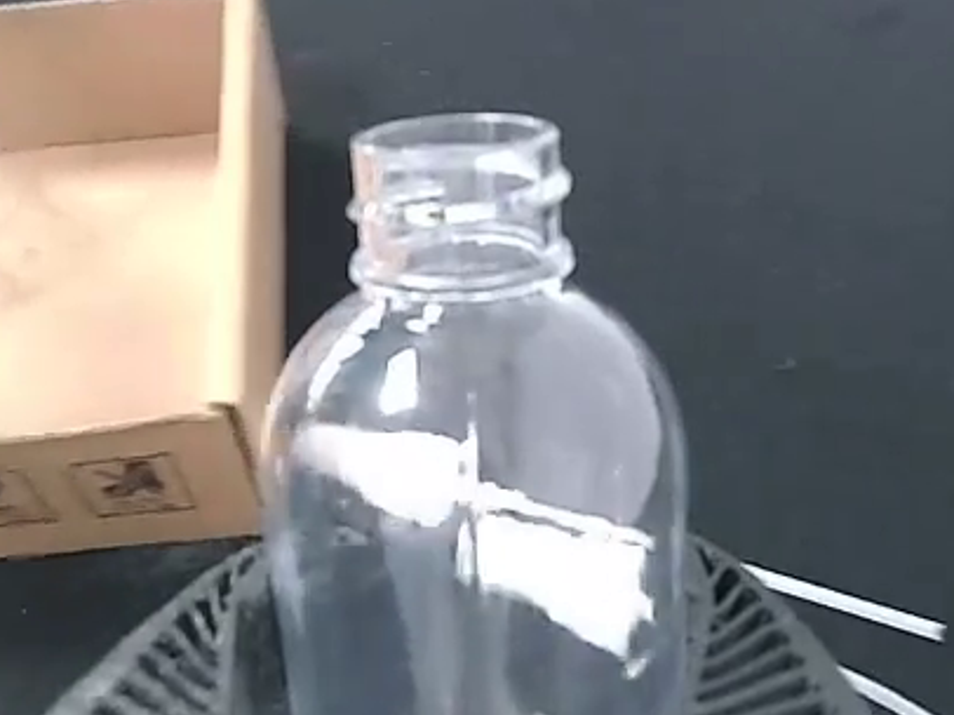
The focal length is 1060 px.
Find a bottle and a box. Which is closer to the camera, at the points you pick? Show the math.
Bottle: at (471, 466), depth ≈ 12.2 cm
Box: at (132, 102), depth ≈ 31.4 cm
Depths: 12.2 < 31.4
Closer to the camera: bottle
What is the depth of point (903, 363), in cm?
26.0
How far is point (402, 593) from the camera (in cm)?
12.7
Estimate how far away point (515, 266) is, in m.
0.119
